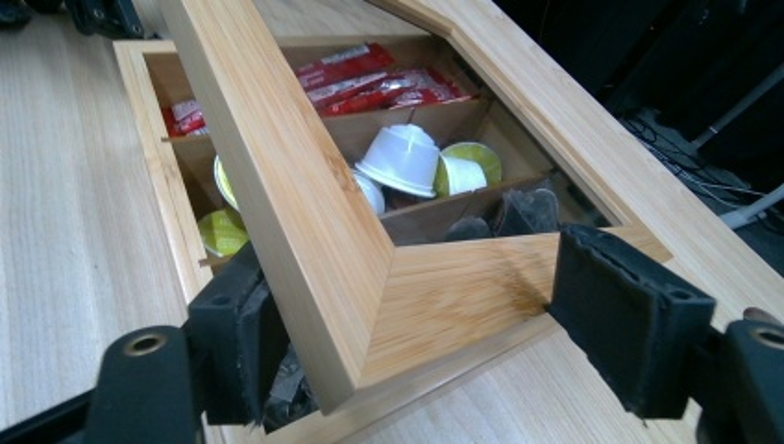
<question>the depth at the cup at pixel [398, 161] (meters)? Roughly is fine. Number only.</question>
<answer>0.23</answer>
<question>Judging by the image, how wide do you think the cup at pixel [398, 161] is (meters)? Roughly is fine. Number only.</question>
<answer>0.04</answer>
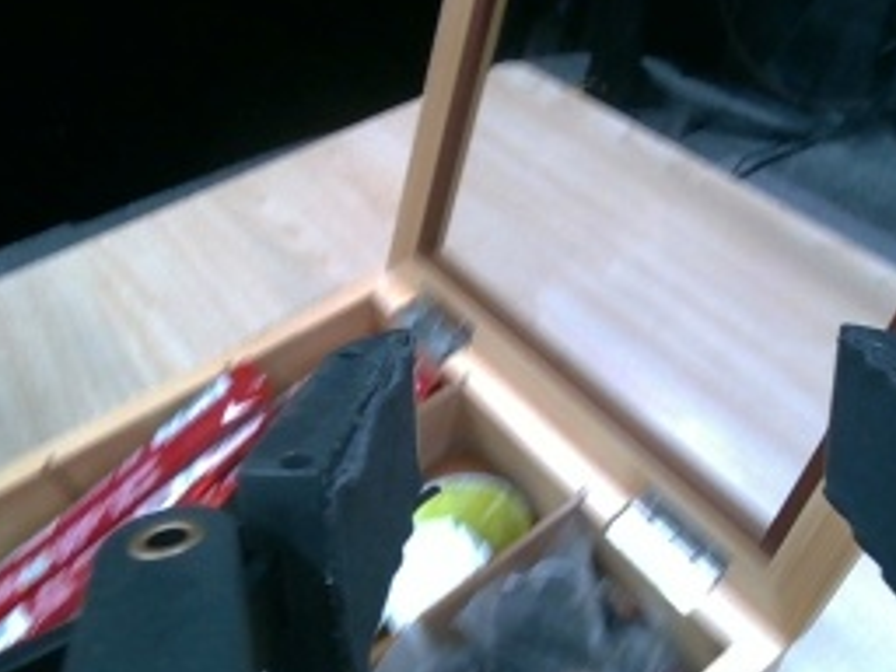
<question>the depth at the metal hinge at pixel [680, 561] (meters)? Roughly is fine. Number only.</question>
<answer>0.24</answer>
<question>Judging by the image, how wide do you think the metal hinge at pixel [680, 561] is (meters)? Roughly is fine. Number only.</question>
<answer>0.02</answer>
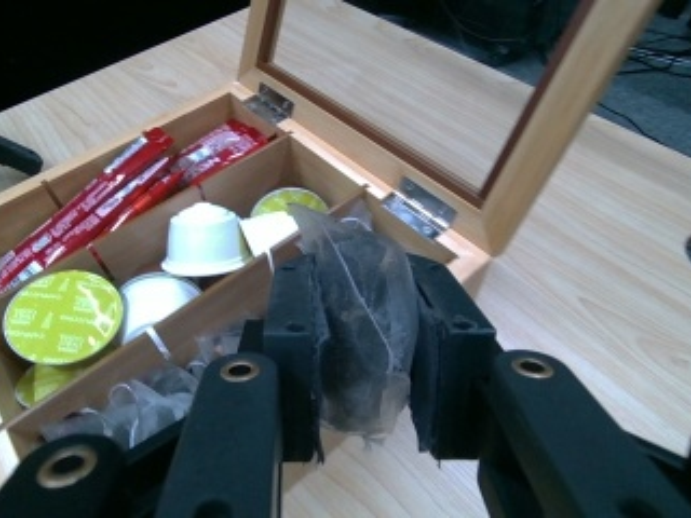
<question>the depth at the cup at pixel [208, 253] (meters)? Roughly is fine. Number only.</question>
<answer>0.26</answer>
